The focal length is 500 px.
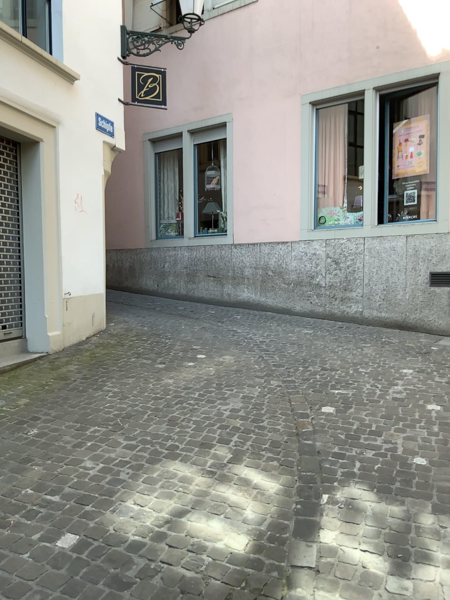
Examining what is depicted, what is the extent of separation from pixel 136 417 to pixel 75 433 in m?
0.46

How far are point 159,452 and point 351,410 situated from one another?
4.93 ft

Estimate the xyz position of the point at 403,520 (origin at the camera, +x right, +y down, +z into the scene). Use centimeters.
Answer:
(83, 104, 233)

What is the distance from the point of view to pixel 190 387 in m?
4.24

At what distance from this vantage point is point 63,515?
7.77 ft

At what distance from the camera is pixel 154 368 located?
475cm

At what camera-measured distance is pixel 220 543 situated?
218 cm

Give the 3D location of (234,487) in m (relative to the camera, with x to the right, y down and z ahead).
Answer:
(0.04, 1.01, 2.64)

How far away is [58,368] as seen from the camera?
15.6 ft

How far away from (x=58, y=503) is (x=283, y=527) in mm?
1112

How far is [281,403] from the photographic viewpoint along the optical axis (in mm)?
3885

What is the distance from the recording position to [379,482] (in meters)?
2.66

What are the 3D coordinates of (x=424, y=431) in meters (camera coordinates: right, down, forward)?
(1.31, 0.88, 3.28)

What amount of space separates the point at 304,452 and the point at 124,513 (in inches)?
46.3

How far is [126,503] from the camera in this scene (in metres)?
2.47

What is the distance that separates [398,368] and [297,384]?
1.06 m

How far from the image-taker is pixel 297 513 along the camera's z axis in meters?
2.41
